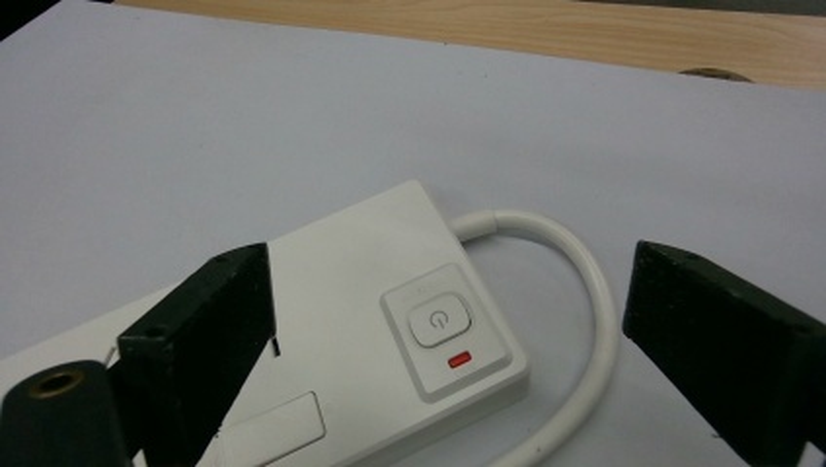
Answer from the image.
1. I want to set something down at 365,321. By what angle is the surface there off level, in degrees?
1 degree.
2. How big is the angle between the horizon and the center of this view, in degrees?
54 degrees.
